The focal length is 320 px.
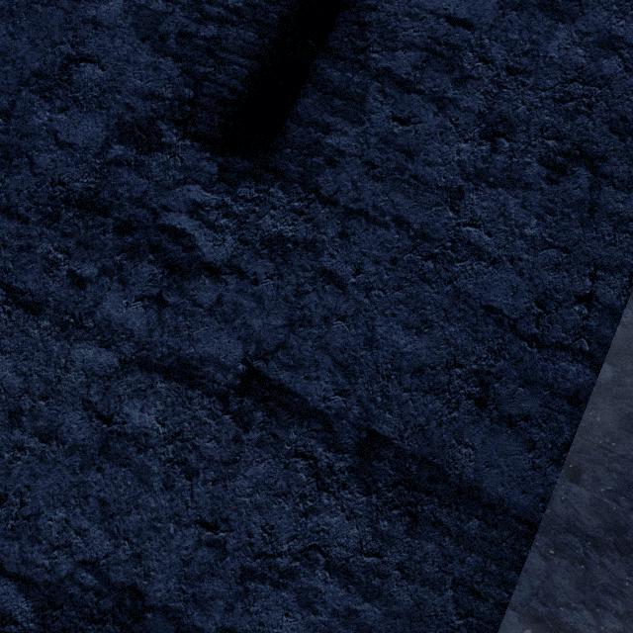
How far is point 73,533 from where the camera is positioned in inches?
47.5

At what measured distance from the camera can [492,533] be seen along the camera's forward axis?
117 cm

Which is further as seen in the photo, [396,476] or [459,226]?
[459,226]

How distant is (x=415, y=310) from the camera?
1247mm

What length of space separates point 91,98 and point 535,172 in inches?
74.8

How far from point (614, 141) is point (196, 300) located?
5.95 ft

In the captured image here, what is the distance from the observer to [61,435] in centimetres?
124

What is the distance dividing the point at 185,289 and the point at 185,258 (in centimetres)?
13

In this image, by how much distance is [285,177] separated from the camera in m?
1.31

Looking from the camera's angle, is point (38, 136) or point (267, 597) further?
point (38, 136)

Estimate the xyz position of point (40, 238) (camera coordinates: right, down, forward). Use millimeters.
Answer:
(-1152, -323, 1318)

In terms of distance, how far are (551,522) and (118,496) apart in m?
4.20

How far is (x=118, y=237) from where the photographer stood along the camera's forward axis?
4.30 ft

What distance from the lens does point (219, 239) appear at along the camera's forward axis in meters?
1.30

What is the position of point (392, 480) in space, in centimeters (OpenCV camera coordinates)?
(28, 62, 119)

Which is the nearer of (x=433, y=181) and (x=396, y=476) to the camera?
(x=396, y=476)

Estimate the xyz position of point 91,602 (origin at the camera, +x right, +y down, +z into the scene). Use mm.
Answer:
(-841, 1070, 1183)

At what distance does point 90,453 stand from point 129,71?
1605 millimetres

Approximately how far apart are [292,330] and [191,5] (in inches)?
59.3

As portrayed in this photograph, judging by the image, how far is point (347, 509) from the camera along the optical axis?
1.19 meters

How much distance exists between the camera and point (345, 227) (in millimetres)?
1285
